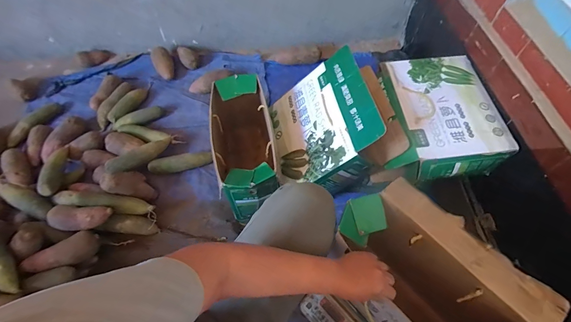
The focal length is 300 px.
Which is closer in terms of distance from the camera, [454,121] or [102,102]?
[454,121]

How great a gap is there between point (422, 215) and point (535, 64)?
1.537 feet

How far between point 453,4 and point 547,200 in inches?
24.76

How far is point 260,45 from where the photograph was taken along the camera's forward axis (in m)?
1.305

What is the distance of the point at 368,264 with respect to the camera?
497 mm

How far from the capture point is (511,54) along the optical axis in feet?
2.449

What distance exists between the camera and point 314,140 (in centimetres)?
83.0

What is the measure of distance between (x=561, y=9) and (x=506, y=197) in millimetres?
492

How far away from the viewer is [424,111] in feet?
2.727

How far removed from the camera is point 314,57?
48.98 inches

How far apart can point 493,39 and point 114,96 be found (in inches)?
46.63

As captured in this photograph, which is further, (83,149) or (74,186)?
(83,149)

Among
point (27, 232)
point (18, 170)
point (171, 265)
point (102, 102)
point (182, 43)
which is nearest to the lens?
point (171, 265)

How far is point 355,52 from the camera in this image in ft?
4.338

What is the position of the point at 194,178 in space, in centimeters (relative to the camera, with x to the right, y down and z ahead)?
(-29.5, 5.7, 96.7)

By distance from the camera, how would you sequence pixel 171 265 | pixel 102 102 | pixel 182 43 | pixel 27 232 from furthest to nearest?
pixel 182 43 → pixel 102 102 → pixel 27 232 → pixel 171 265

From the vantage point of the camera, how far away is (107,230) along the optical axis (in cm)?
79.1

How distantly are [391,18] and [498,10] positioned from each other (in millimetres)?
554

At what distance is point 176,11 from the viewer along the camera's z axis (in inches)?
45.03

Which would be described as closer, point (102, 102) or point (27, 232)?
point (27, 232)

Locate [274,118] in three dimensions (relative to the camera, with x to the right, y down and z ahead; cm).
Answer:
(-3.7, -13.8, 97.5)

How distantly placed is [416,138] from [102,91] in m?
1.054

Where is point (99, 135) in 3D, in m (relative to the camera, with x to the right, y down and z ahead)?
(-0.604, -0.084, 0.970)
